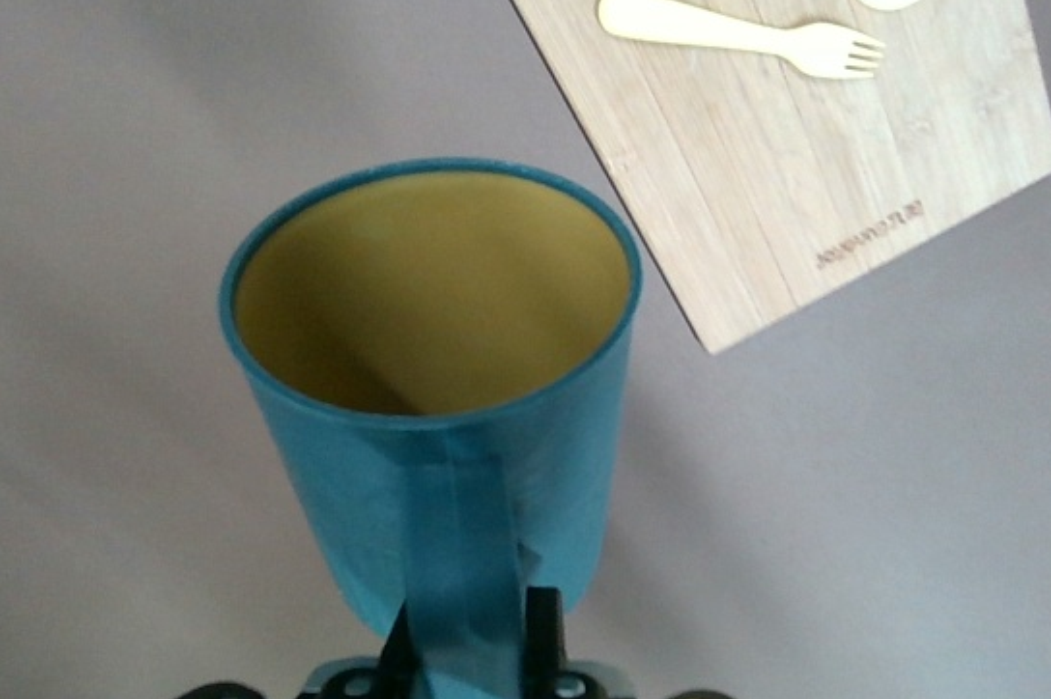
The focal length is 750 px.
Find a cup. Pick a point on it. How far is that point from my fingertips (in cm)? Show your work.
Where the fingertips would meet: pixel (482, 658), depth ≈ 16.4 cm
Cup: pixel (431, 427), depth ≈ 12.1 cm
Ahead = object depth - fingertip depth = 12.1 - 16.4 = -4.3 cm
Right of the fingertips ≈ -0.5 cm
Down from the fingertips ≈ -5.4 cm
Straight-line distance = √(ahead² + right² + down²) = √((-4.3)² + (-0.5)² + (-5.4)²) = 6.9 cm
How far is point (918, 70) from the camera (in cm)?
41.6
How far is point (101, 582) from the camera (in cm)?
55.9
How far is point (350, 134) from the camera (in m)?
0.423
